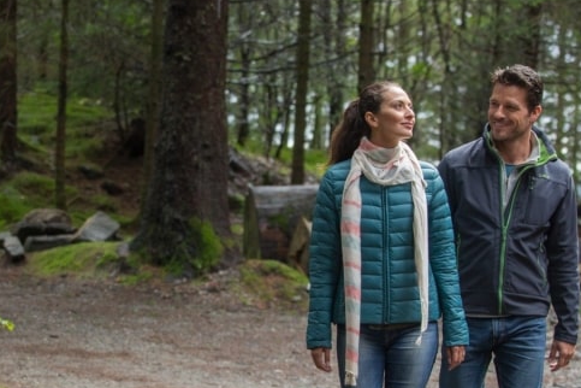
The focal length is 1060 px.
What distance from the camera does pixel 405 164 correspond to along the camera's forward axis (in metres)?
4.38

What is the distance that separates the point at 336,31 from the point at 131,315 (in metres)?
13.1

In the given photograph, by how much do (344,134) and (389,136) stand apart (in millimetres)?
223

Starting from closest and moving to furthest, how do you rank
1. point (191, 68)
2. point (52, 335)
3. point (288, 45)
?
point (52, 335)
point (191, 68)
point (288, 45)

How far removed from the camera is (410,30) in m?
33.5

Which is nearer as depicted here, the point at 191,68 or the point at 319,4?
the point at 191,68

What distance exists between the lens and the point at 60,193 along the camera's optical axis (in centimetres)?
1922

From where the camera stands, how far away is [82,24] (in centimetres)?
1859

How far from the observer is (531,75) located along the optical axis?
4.61 meters

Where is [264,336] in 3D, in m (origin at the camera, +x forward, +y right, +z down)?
(11.30, -0.28, 1.52)

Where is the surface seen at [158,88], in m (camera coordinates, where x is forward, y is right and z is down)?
(18.45, -2.29, -1.82)

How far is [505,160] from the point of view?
15.3 ft

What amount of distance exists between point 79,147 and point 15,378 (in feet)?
50.9

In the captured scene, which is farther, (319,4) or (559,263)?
(319,4)

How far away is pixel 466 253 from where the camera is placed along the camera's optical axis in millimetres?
4644

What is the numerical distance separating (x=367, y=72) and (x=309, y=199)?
4.23 m

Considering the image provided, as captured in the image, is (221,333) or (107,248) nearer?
(221,333)

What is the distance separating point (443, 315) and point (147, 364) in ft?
17.9

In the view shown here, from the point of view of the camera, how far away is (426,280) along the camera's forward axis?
431cm

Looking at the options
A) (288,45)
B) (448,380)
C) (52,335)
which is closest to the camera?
(448,380)

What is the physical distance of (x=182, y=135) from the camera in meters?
13.2

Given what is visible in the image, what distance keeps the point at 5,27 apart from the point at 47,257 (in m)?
4.98

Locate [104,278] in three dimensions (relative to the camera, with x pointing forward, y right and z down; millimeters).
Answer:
(13667, -2421, 1100)
